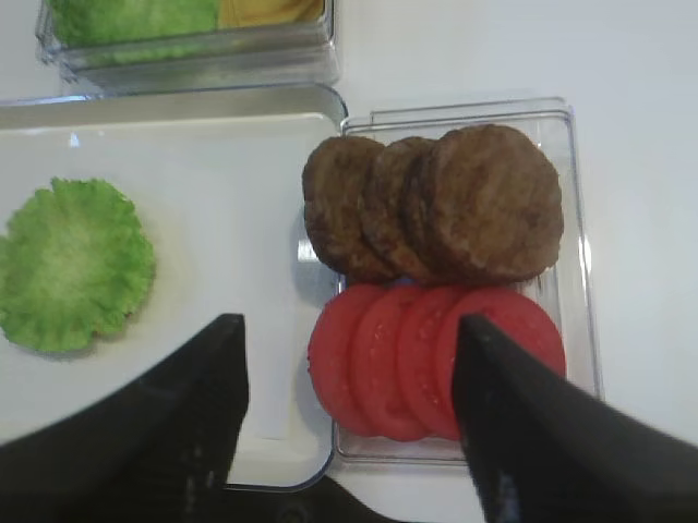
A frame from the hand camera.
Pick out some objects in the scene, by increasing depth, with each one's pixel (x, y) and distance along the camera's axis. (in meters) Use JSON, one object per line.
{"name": "red tomato slice", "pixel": [329, 342], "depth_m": 0.271}
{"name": "red tomato slice", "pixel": [373, 376], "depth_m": 0.278}
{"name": "brown burger patty", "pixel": [413, 209], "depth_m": 0.284}
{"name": "brown burger patty", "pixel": [334, 175], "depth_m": 0.286}
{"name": "red tomato slice", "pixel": [420, 326], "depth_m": 0.288}
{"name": "brown burger patty", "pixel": [492, 199], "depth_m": 0.289}
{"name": "brown burger patty", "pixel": [381, 198], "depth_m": 0.289}
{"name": "red tomato slice", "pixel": [516, 315], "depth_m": 0.298}
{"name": "clear plastic container", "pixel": [563, 290], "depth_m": 0.317}
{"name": "clear plastic container", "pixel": [301, 51], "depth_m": 0.348}
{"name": "green lettuce leaf", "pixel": [76, 259], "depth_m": 0.353}
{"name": "green lettuce leaf", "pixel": [77, 23], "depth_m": 0.361}
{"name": "white tray", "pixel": [212, 178], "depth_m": 0.376}

